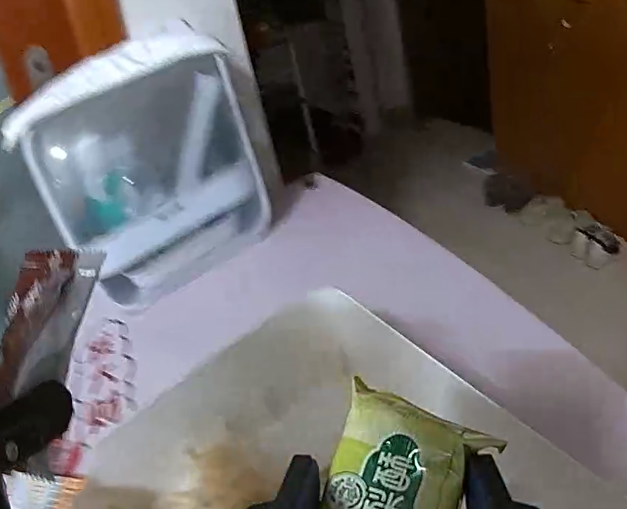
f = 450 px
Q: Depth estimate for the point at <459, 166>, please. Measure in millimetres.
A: 2315
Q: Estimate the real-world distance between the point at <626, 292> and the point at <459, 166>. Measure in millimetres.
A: 1241
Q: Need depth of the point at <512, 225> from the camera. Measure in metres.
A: 1.73
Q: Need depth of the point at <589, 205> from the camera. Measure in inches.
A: 62
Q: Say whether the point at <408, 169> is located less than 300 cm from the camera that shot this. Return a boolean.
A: true
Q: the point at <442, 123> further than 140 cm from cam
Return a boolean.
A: true
